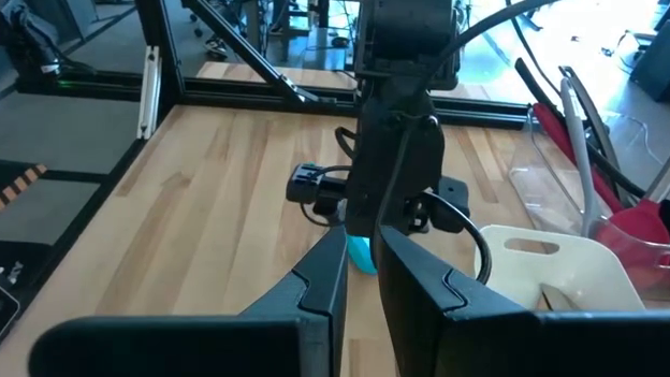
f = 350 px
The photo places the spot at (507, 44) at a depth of 3.33 metres.
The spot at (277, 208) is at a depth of 0.46 metres.
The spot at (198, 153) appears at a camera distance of 0.53 metres.
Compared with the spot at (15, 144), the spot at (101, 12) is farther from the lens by 1.36 metres.
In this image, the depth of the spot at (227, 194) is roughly 0.47 metres.
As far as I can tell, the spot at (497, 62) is 2.97 metres from the camera.
